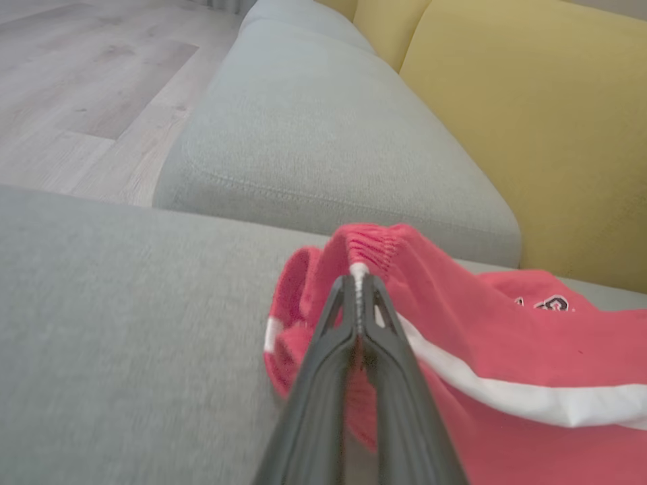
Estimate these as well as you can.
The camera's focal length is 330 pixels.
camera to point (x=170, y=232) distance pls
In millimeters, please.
262 mm
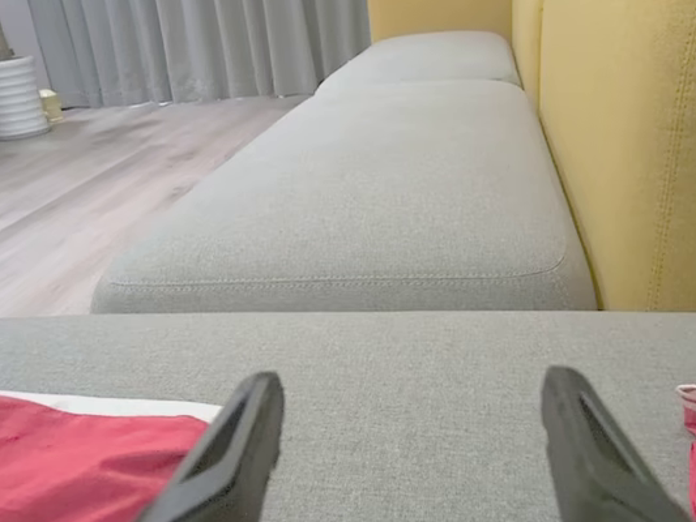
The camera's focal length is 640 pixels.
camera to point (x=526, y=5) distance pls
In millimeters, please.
1773 mm
